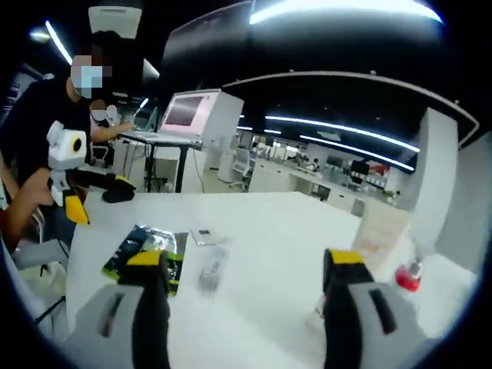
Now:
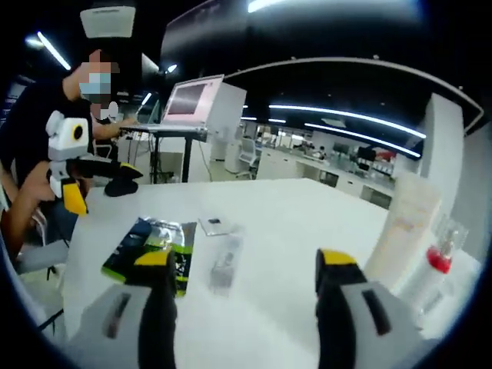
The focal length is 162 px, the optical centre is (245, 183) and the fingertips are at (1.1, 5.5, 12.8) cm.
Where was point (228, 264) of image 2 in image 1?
[215, 271]
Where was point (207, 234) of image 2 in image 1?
[197, 244]
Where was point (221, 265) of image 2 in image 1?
[208, 272]
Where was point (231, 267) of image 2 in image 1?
[216, 275]
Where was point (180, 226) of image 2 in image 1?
[173, 235]
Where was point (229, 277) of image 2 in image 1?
[215, 284]
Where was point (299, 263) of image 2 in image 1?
[283, 275]
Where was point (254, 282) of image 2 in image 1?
[239, 292]
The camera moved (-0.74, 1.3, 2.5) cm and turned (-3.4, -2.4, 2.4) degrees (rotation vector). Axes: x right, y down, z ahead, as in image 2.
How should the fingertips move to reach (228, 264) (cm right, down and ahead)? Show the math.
Match in image 1: (215, 271)
Lens distortion: too large to triangulate
Depth by eye: about 19.9 cm
Right of the camera: about -2.3 cm
Down from the camera: about 11.0 cm
Offset = (right, down, depth) - fingertips = (-2.3, 11.0, 19.9) - (1.1, 5.5, 12.8) = (-3.4, 5.5, 7.1) cm
Would closing now pinch that exact spot? no
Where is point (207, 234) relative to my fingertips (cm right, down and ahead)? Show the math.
Match in image 1: (197, 244)
Lens distortion: small
Corrected for the turn = (197, 244) rotated by (3.4, 2.4, -2.4) degrees = (207, 234)
Parallax in x = 207 - 207 = 0 px, too small to triangulate
Depth by eye: about 27.7 cm
Right of the camera: about -6.8 cm
Down from the camera: about 9.3 cm
Offset = (right, down, depth) - fingertips = (-6.8, 9.3, 27.7) - (1.1, 5.5, 12.8) = (-7.9, 3.8, 14.9) cm
Would closing now pinch that exact spot? no
